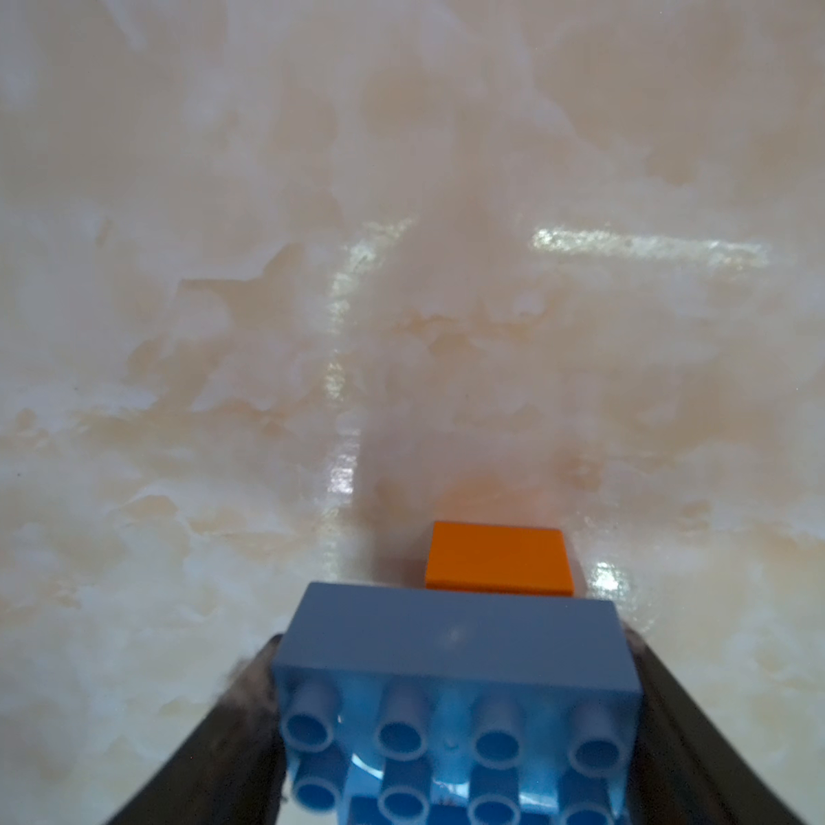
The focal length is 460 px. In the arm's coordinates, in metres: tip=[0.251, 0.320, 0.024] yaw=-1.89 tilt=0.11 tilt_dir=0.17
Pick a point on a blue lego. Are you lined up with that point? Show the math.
Blue lego: at (460, 706)
Spot straight below the gripper: (443, 670)
Gap right in the image ≈ 0.003 m
Gap up in the image ≈ 0.013 m, after correcting for the viewing angle (in raw pixels, the point is below the landing spot)
Image right, in the arm's axes = (cos(yaw), sin(yaw)) = (cos(-1.89), sin(-1.89)) = (-0.314, -0.949)
Image up, in the arm's axes = (-sin(yaw), cos(yaw)) = (0.949, -0.314)
Move = gap right * image right + gap up * image up = 0.003 * (-0.314, -0.949) + 0.013 * (0.949, -0.314) = (0.011, -0.007) m
New position = tip + move = (0.251, 0.320) + (0.011, -0.007) = (0.262, 0.313) m
Length of the move = sqrt(0.011^2 + (-0.007)^2) = 0.013 m
Lined up (within 0.02 m)? 0.013 < 0.02, so yes
